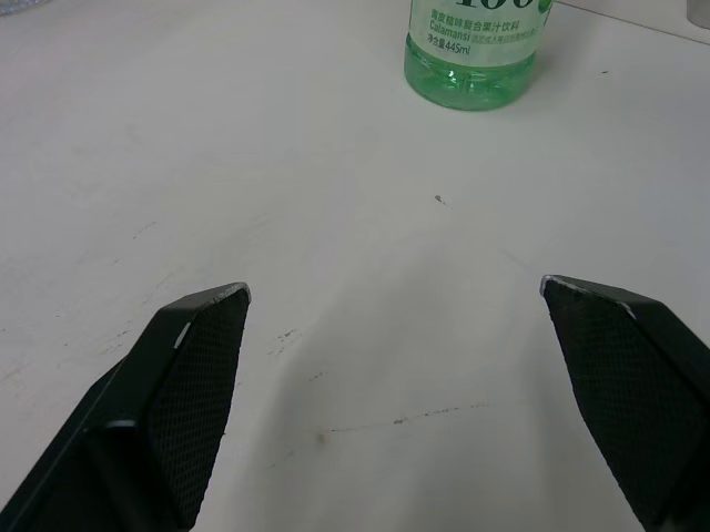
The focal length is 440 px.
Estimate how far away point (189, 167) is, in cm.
17.8
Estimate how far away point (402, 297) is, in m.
0.144
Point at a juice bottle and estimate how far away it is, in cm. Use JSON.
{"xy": [475, 50], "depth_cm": 18.5}
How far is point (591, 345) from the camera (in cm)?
8.3
